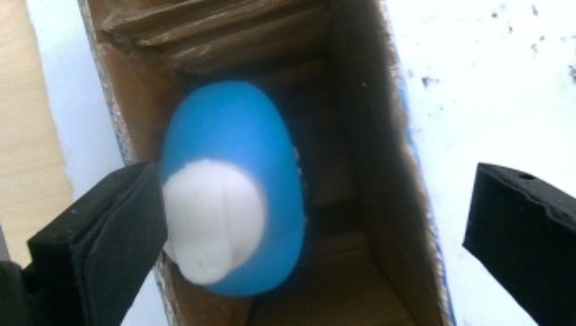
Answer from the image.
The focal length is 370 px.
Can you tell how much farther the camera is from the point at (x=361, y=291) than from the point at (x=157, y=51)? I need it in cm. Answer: 4.2 cm
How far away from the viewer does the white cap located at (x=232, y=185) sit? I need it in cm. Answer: 11.2 cm
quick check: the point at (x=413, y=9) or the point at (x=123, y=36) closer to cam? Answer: the point at (x=123, y=36)
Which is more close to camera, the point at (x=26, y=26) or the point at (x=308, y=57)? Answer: the point at (x=308, y=57)
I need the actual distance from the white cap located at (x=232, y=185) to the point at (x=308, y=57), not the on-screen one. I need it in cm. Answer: 17.9 cm
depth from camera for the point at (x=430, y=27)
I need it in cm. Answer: 29.1 cm
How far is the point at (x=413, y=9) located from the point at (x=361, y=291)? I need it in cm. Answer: 22.0 cm
